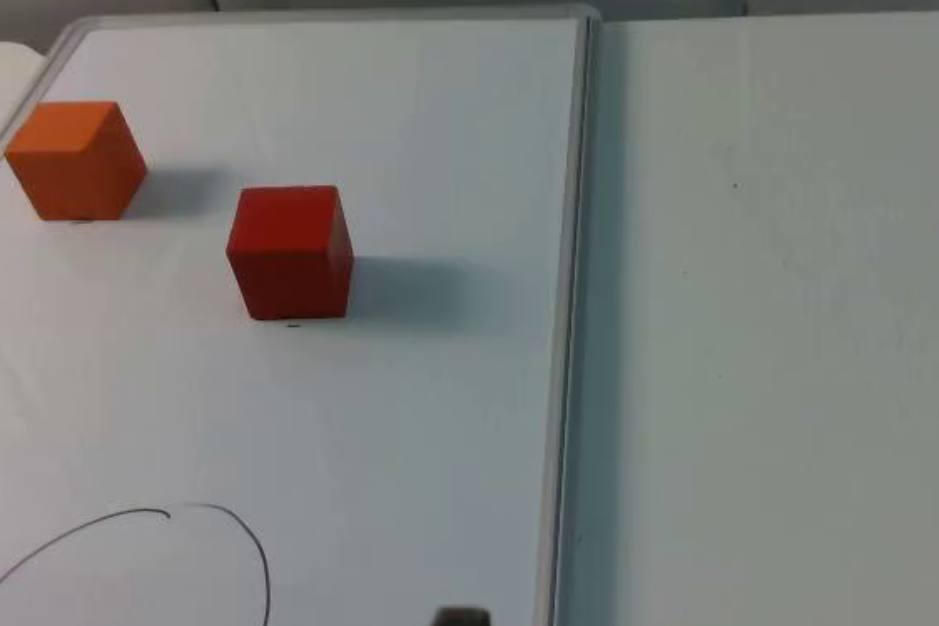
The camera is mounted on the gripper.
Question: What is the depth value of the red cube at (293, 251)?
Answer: approximately 504mm

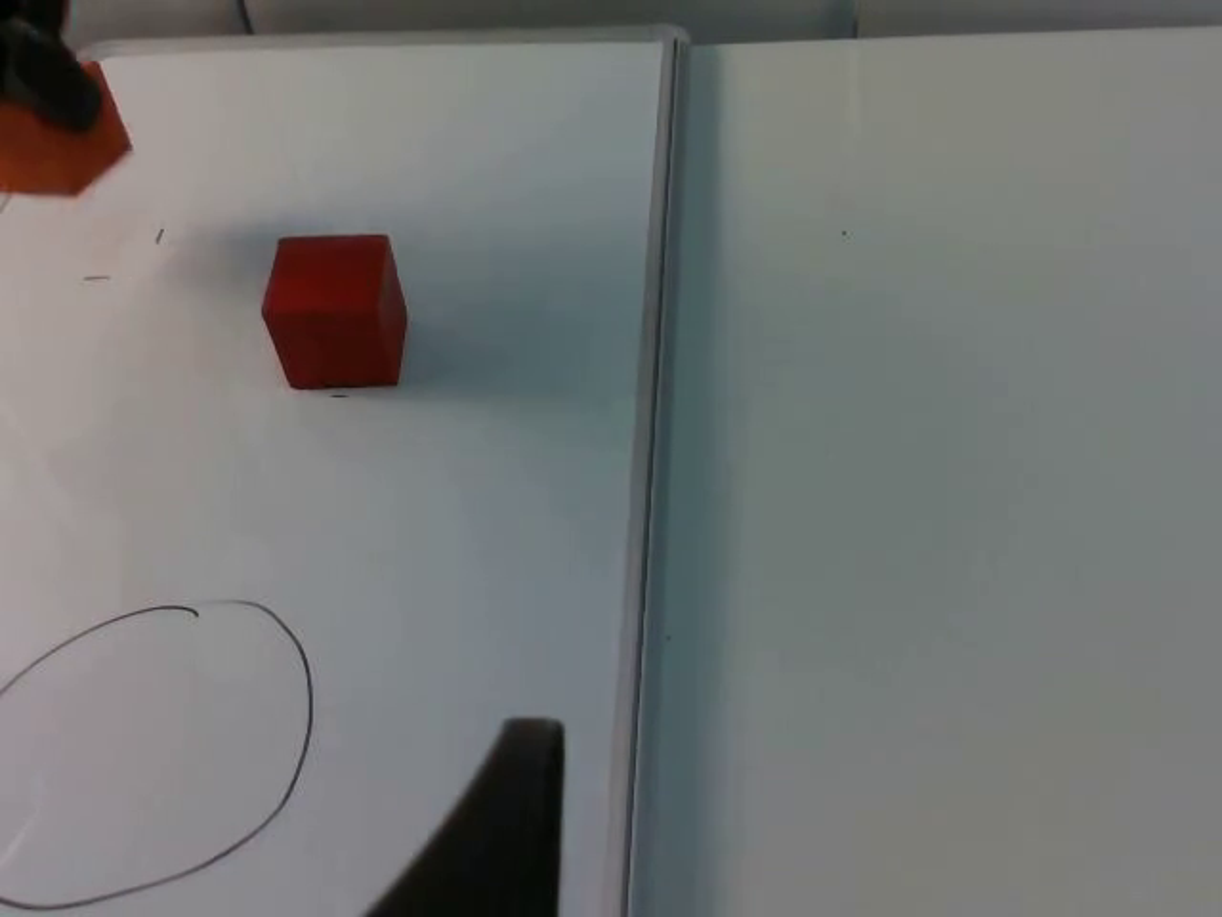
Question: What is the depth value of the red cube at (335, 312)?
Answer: approximately 503mm

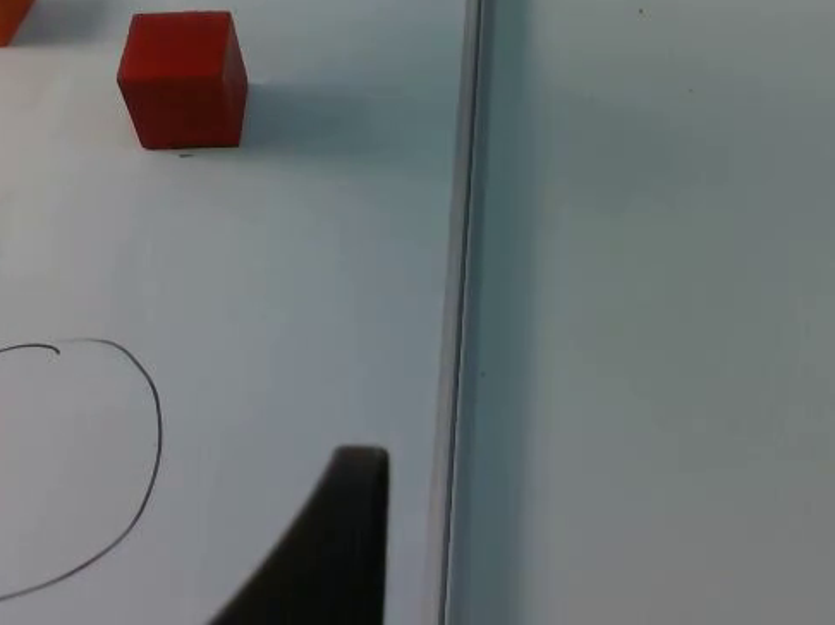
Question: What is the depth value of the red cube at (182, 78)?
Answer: approximately 503mm

